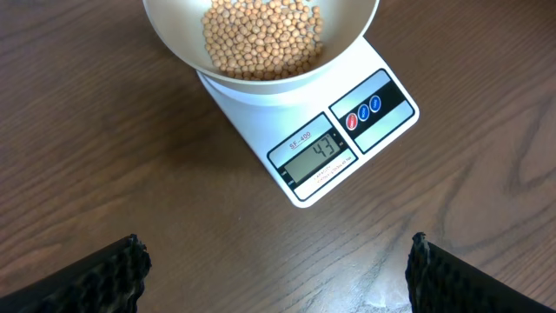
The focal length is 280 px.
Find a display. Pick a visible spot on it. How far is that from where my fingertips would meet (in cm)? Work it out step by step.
Where the fingertips would meet: pixel (277, 256), depth ≈ 9.5 cm
Display: pixel (323, 149), depth ≈ 25.9 cm
Ahead = object depth − fingertip depth = 25.9 − 9.5 = 16.4 cm
Right of the fingertips ≈ 4.1 cm
Down from the fingertips ≈ -4.1 cm
Distance = √(ahead² + right² + down²) = √(16.4² + 4.1² + (-4.1)²) = 17.4 cm
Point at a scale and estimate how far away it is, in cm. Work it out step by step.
Pixel: (323, 125)
Edge pixels: (248, 144), (374, 49)
Size in the image = √((374 − 248)² + (144 − 49)²) = 158 px
Real size ≈ 15.2 cm
Distance = focal length × real size ÷ size in the image = 280 × 15.2 ÷ 158 = 26.9 cm
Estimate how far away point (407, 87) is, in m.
0.288
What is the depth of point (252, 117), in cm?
25.8
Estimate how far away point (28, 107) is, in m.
0.277
